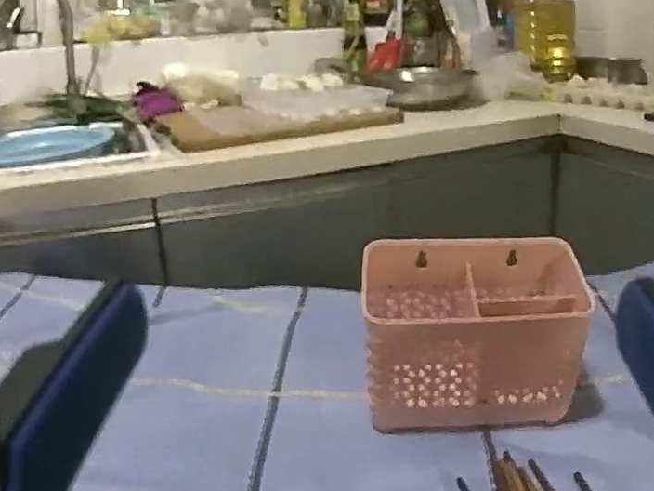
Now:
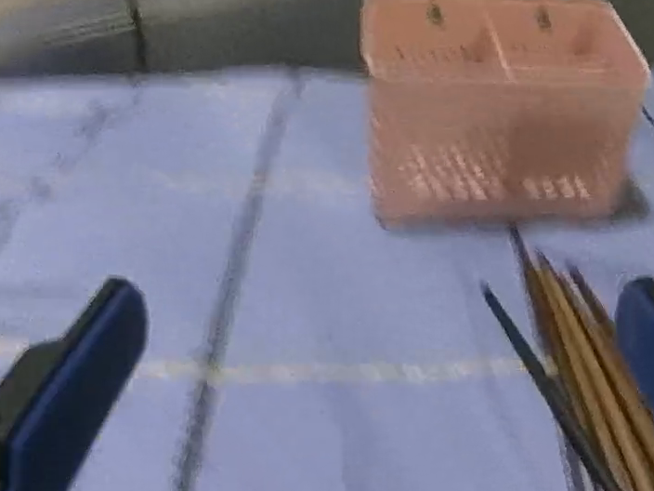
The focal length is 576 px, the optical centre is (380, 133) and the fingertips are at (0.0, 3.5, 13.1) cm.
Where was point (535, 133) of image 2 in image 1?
[500, 357]
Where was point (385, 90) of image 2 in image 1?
[377, 330]
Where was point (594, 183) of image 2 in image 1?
[551, 393]
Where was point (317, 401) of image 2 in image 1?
out of view
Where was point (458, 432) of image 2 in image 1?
out of view
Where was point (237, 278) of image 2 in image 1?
[261, 471]
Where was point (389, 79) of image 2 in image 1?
[381, 321]
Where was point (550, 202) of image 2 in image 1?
[514, 408]
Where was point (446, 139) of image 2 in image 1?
[427, 365]
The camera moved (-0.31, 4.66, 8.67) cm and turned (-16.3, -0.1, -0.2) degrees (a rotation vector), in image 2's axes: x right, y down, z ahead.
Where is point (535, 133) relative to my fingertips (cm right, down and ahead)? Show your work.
Same point in image 1: (500, 357)
Lens distortion: too large to triangulate
Depth ≈ 31.2 cm
Right of the camera ≈ 8.6 cm
Down from the camera ≈ 0.0 cm
From the fingertips = (right, down, depth) - fingertips = (8.6, 0.0, 31.2) - (0.0, 3.5, 13.1) = (8.6, -3.5, 18.1) cm
Is that point where the fingertips would close? no
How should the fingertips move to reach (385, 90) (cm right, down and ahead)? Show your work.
Same point in image 1: (377, 330)
Lens distortion: too large to triangulate
Depth ≈ 30.0 cm
Right of the camera = (x - centre x) × depth / focal length = (385 - 380) × 30.0 / 576 = 0.3 cm
Down from the camera = (y - centre y) × depth / focal length = (90 - 133) × 30.0 / 576 = -2.2 cm
From the fingertips = (right, down, depth) - fingertips = (0.3, -2.2, 30.0) - (0.0, 3.5, 13.1) = (0.3, -5.7, 16.9) cm
Is that point where the fingertips would close? no
